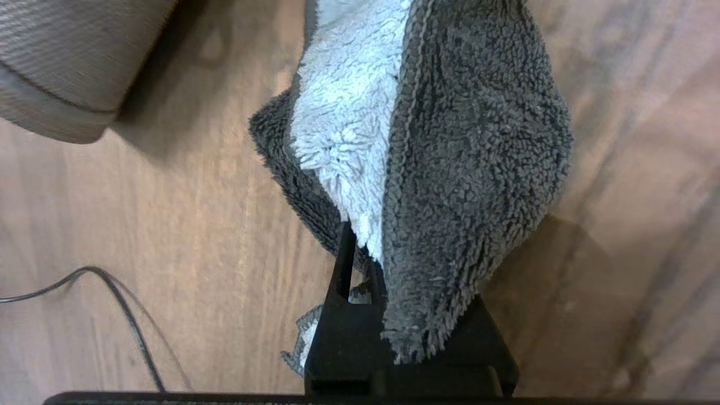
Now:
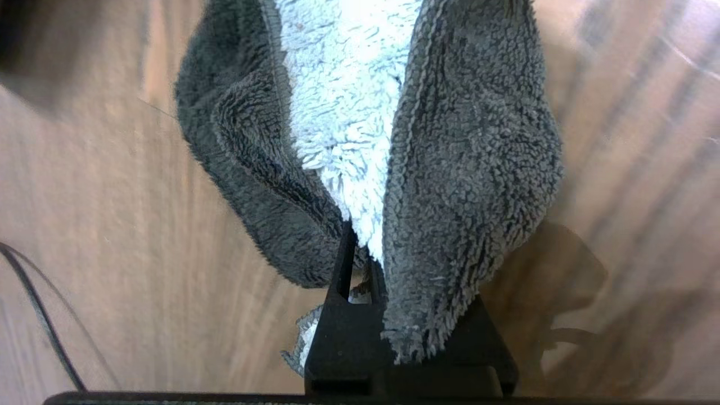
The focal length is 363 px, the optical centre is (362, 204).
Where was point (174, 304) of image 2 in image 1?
[268, 342]
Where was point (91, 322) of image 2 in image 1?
[180, 347]
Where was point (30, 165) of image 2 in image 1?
[137, 205]
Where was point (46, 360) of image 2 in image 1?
[131, 376]
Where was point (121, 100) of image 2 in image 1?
[236, 159]
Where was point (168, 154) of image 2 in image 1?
[278, 211]
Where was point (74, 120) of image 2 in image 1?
[186, 172]
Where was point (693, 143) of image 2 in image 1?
out of view
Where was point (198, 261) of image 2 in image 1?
[298, 306]
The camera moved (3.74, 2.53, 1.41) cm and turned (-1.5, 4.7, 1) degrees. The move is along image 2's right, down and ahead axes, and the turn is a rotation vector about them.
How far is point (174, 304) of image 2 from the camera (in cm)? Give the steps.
In image 1: (268, 342)
Lens distortion: small
Without the rotation = (268, 342) rotated by (1.5, -4.7, -1) degrees = (239, 336)
Parallax in x = 239 - 174 = 65 px
Pixels from centre = 239 - 362 = -123 px
Depth = (focal length * move right - pixels from centre * move ahead) / parallax = (363 * 3.74 - (-123) * 1.41) / 65 = (1357.62 - (-173.43)) / 65 = 1531.05 / 65 = 23.6 cm
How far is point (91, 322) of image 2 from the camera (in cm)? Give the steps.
In image 1: (180, 347)
Lens distortion: small
Without the rotation = (180, 347) rotated by (1.5, -4.7, -1) degrees = (146, 346)
Parallax in x = 146 - 91 = 55 px
Pixels from centre = 146 - 362 = -216 px
Depth = (focal length * move right - pixels from centre * move ahead) / parallax = (363 * 3.74 - (-216) * 1.41) / 55 = (1357.62 - (-304.56)) / 55 = 1662.18 / 55 = 30.2 cm
